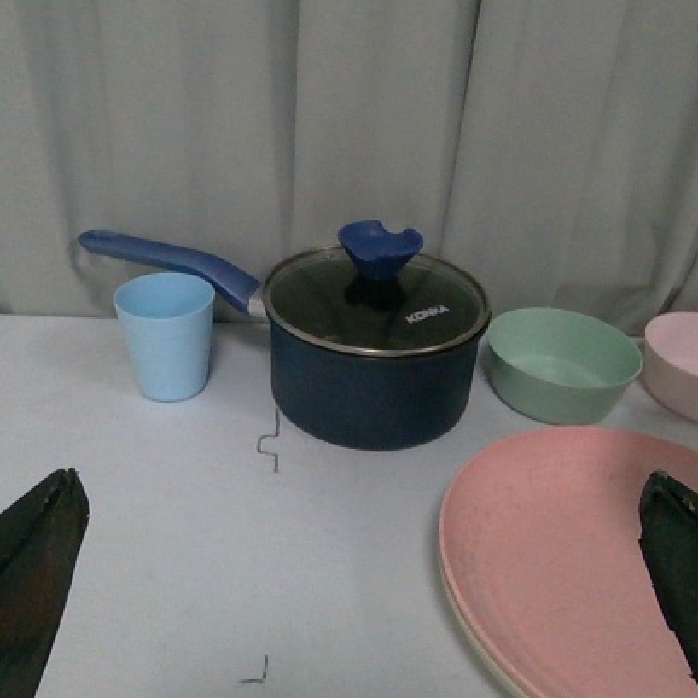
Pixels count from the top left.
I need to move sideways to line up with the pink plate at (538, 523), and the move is 14.9 cm to the right.
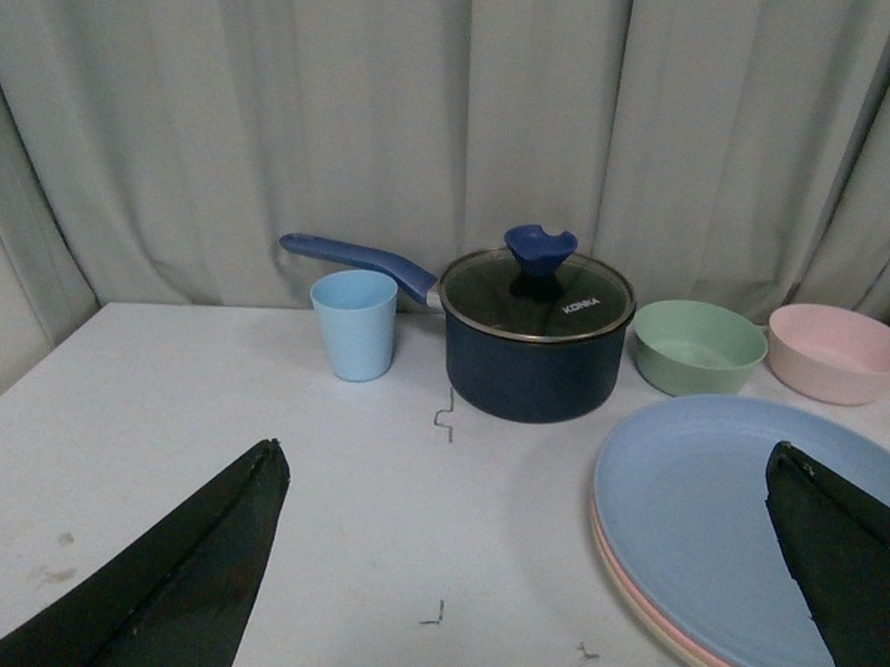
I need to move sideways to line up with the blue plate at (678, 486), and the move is 14.9 cm to the right.
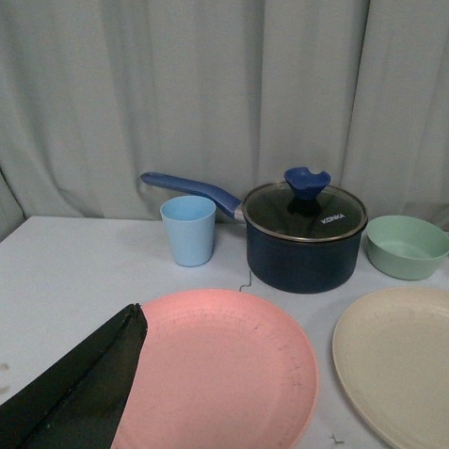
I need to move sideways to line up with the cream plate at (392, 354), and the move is 14.0 cm to the right.
